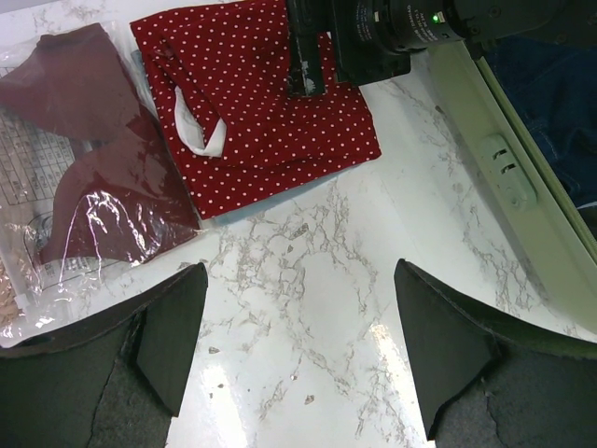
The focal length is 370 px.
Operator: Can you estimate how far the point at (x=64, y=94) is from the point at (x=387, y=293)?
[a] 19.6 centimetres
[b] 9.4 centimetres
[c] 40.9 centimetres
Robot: c
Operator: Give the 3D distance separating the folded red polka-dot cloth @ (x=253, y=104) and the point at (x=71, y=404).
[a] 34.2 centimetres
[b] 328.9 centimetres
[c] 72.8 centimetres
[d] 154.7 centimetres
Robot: a
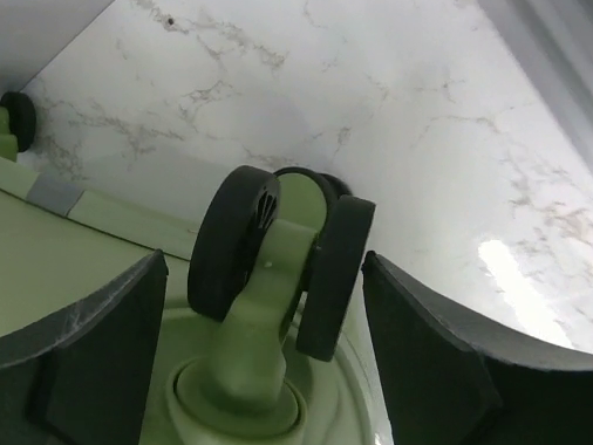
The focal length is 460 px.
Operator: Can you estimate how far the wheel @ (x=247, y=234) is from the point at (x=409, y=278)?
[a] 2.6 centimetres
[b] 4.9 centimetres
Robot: b
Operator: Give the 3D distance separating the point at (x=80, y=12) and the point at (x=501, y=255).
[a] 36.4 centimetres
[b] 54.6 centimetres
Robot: a
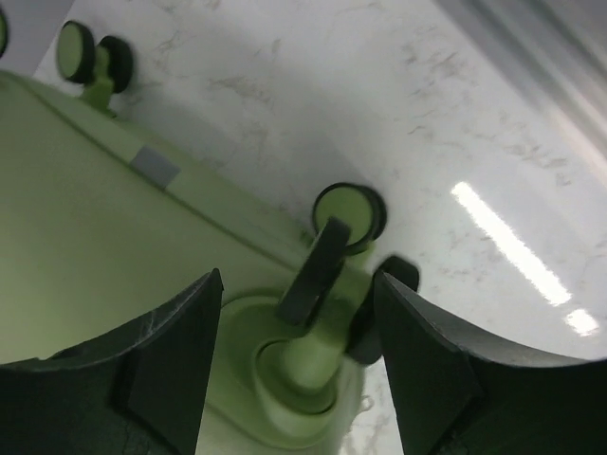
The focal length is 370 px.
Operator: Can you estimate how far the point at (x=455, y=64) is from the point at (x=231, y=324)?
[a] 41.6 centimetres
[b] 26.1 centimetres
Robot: b
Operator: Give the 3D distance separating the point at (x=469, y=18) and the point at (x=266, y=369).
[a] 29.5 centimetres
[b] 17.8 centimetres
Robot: a
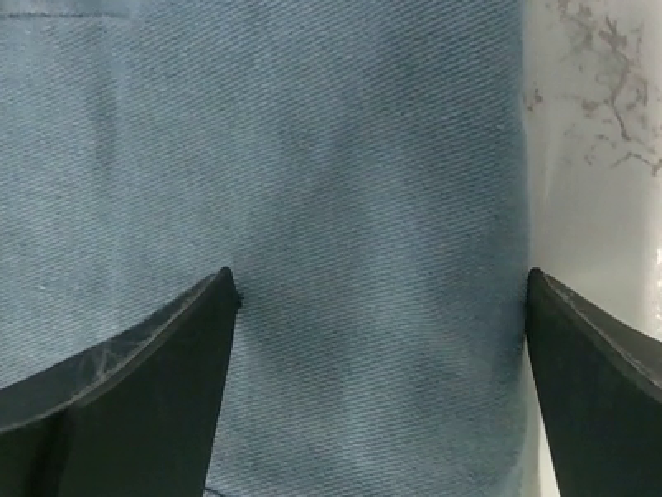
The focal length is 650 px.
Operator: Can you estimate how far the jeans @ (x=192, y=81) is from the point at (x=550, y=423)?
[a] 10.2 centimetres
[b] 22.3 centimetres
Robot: a
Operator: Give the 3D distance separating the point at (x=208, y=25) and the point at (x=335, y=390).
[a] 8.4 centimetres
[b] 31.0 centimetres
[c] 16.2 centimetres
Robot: a
